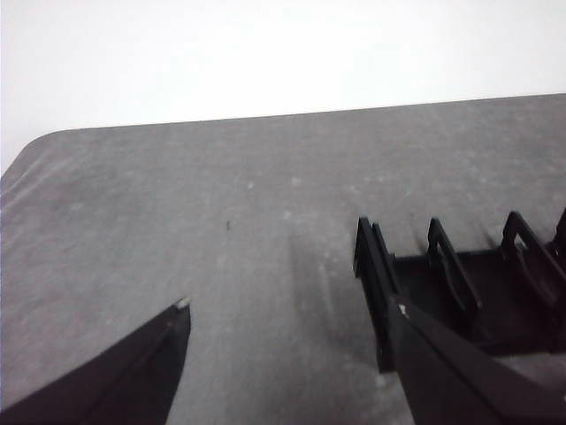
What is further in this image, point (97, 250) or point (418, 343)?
point (97, 250)

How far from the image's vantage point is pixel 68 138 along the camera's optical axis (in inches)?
27.21

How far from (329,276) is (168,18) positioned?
0.46 meters

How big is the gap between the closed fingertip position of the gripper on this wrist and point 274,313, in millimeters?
295

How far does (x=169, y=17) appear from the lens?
2.006 ft

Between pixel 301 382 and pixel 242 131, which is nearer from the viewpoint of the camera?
pixel 301 382

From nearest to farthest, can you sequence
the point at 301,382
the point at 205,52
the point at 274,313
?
the point at 301,382
the point at 274,313
the point at 205,52

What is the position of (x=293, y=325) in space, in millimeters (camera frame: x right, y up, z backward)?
(3, -111, -398)

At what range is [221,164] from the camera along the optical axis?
24.23 inches

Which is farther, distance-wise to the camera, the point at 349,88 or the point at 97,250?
the point at 349,88

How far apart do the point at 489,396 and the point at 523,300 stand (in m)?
0.39

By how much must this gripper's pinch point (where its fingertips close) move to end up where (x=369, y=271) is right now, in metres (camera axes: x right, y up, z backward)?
(0.075, -0.026, -0.262)

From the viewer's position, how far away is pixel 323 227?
1.649 feet

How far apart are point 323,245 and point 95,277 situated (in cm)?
26.3

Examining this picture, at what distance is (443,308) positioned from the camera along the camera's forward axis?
1.304 ft

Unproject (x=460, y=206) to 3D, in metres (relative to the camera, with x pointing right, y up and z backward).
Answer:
(0.220, 0.008, -0.521)

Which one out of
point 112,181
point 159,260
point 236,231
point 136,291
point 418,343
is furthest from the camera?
point 112,181

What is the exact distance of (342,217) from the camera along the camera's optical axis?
0.51m

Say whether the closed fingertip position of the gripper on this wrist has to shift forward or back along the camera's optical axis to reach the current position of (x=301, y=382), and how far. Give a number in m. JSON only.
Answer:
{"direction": "forward", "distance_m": 0.232}

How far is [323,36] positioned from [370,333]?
0.48m

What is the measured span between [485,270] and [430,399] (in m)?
0.38

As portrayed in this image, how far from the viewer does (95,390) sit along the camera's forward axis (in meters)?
0.08

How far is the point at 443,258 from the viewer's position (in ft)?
1.34

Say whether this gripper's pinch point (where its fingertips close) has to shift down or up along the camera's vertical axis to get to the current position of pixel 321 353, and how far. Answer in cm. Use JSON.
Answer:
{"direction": "down", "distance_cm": 10.1}

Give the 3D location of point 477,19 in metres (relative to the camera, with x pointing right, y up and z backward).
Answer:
(0.300, 0.311, -0.647)

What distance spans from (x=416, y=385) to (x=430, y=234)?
33.0 cm

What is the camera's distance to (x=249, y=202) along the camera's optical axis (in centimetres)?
54.5
